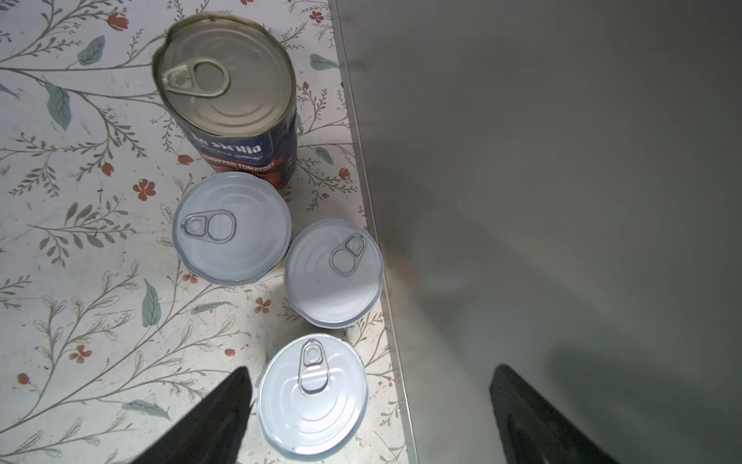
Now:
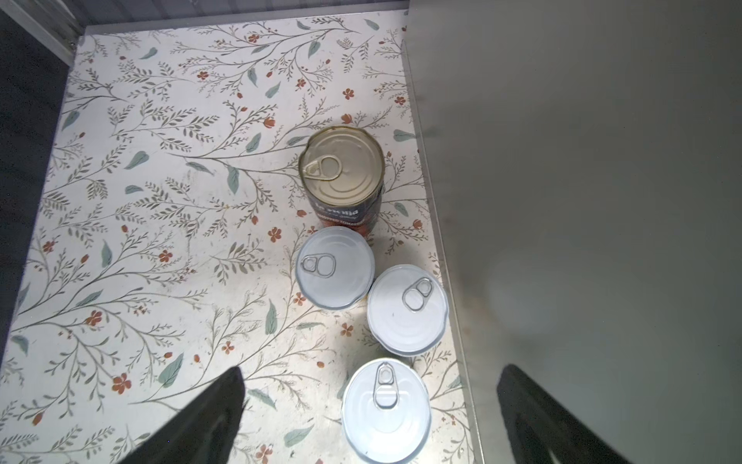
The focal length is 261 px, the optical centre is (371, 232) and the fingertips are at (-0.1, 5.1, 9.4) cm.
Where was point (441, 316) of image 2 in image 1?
[376, 277]
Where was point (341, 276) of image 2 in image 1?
[245, 240]
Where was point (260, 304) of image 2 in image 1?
[130, 288]
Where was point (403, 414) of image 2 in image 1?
[336, 394]
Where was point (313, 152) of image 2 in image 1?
[179, 52]
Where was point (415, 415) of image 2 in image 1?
[350, 392]
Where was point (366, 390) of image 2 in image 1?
[289, 376]
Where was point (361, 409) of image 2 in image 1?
[283, 399]
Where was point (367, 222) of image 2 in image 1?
[279, 167]
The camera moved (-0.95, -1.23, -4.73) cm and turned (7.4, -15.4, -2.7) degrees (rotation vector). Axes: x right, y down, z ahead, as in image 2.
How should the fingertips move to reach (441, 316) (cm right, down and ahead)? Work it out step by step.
Match in image 1: (376, 277)
Lens distortion: small
With the camera's turn undone = (376, 277) rotated by (-7.4, 15.4, 2.7) degrees = (447, 318)
Shift in x = 447 - 441 = 6 px, too small to triangulate
Depth by eye ≈ 23.7 cm
Right of the camera ≈ 6.4 cm
Down from the camera ≈ 7.2 cm
Offset = (right, down, depth) - fingertips = (6.4, 7.2, 23.7) - (-0.1, 5.1, 9.4) = (6.5, 2.1, 14.3) cm
Between the fingers? no
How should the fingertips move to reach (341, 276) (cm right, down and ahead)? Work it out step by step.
Match in image 1: (245, 240)
Lens distortion: small
With the camera's turn undone = (245, 240) rotated by (-7.4, 15.4, 2.7) degrees = (321, 268)
Shift in x = 321 - 341 = -20 px
Pixels from centre = 321 - 371 = -50 px
Depth = (focal length × move right - pixels from centre × move ahead) / shift = (261 × (-0.95) - (-50) × (-4.73)) / (-20) = (-247.95 - 236.5) / (-20) = -484.45 / (-20) = 24.2 cm
Right of the camera ≈ -2.8 cm
Down from the camera ≈ 3.8 cm
Offset = (right, down, depth) - fingertips = (-2.8, 3.8, 24.2) - (-0.1, 5.1, 9.4) = (-2.7, -1.3, 14.8) cm
Between the fingers? no
